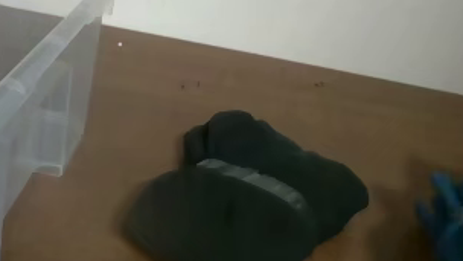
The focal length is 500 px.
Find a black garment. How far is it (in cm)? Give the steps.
Position in the image: (236, 138)
Edges: (199, 126), (352, 216)
Apparent span = √((352 - 199)² + (216 - 126)²) = 178 px
True span ≈ 13.9 cm
Depth = focal length × true span / apparent span = 500 × 13.9 / 178 = 39.0 cm
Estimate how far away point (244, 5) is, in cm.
61.4
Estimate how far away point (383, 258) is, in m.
0.35
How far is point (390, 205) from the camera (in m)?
0.41
